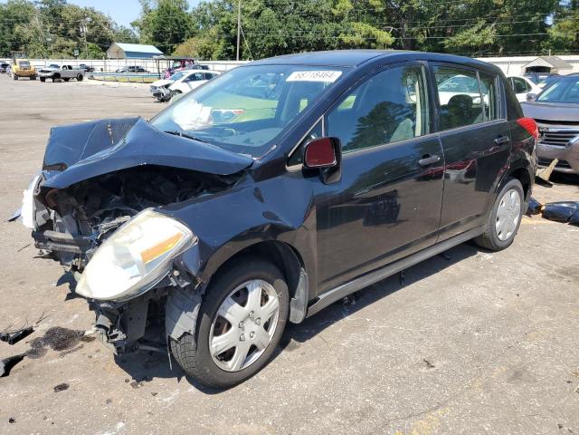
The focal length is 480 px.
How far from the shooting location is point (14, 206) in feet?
20.3

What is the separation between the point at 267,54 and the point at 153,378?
55.9 m

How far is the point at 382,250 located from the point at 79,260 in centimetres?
200

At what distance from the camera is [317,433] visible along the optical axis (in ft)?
8.04

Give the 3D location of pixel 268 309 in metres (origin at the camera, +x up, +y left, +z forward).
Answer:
(-0.54, 0.13, 2.82)

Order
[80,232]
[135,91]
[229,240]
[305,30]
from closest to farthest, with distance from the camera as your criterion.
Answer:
[229,240] → [80,232] → [135,91] → [305,30]

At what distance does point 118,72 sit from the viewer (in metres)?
58.7

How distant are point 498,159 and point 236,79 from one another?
8.05ft

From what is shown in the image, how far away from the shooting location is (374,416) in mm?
2582

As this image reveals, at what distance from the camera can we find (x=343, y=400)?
8.86ft

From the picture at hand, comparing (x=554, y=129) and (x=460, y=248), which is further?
(x=554, y=129)

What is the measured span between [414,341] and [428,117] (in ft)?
5.51

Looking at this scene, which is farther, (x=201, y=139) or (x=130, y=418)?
(x=201, y=139)

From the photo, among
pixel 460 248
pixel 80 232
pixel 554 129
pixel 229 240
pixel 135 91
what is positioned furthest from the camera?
pixel 135 91

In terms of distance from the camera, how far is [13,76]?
52.7 meters

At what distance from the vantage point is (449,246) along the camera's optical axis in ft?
13.5

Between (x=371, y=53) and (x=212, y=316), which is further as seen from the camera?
(x=371, y=53)

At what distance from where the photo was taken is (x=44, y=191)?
266 centimetres

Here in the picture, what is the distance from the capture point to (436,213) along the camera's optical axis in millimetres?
3797

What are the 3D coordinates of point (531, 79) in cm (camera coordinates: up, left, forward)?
(568, -997, 1969)

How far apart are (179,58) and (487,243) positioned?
44317mm

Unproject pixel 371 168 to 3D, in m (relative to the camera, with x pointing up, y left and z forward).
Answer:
(0.33, -0.55, 3.19)

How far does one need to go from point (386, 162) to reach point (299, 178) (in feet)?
2.51
